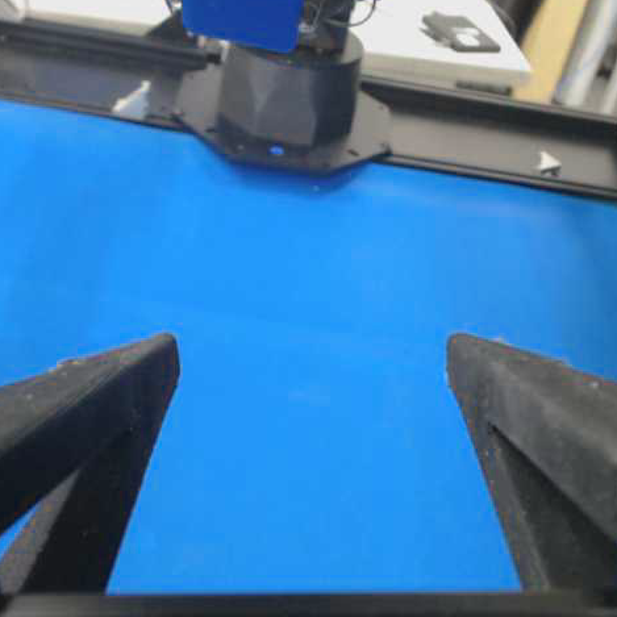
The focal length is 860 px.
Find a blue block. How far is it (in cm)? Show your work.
Position in the image: (246, 15)
Edges: (184, 19), (299, 19)
Apparent size = 299 - 184 = 115 px
Actual size ≈ 4.2 cm
Depth = focal length · actual size / apparent size = 860 · 4.2 / 115 = 31.4 cm
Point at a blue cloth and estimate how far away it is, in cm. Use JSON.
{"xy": [313, 466], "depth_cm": 50.2}
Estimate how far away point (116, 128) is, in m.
0.748
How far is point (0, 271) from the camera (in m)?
0.570
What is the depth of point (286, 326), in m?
0.592
